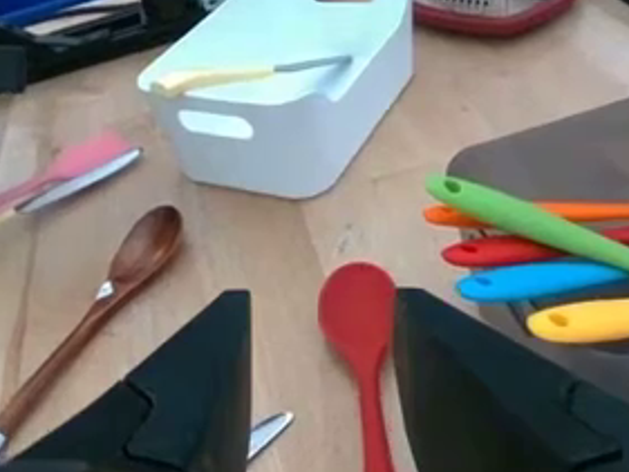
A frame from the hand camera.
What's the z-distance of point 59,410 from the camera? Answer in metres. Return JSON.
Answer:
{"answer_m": 0.394}
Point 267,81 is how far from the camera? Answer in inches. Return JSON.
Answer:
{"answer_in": 20.5}
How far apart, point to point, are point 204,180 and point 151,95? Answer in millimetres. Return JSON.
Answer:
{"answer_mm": 76}
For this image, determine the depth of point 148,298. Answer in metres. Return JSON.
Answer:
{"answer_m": 0.449}
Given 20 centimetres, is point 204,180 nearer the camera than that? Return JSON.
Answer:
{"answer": false}
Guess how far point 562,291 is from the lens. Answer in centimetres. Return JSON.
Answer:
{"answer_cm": 28.4}
